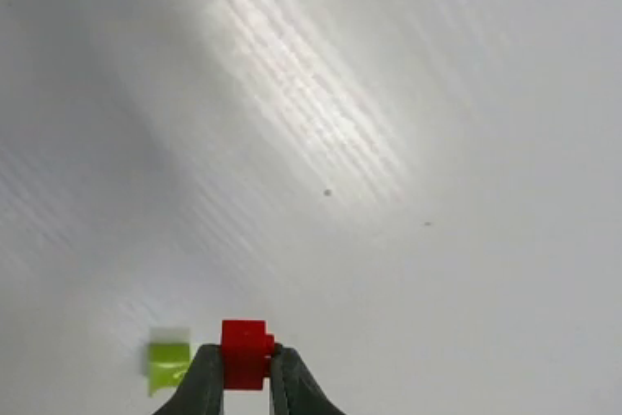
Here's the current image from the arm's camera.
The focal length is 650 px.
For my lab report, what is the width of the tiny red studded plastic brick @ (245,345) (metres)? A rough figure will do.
0.01 m

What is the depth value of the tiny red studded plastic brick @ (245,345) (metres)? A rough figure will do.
0.14 m

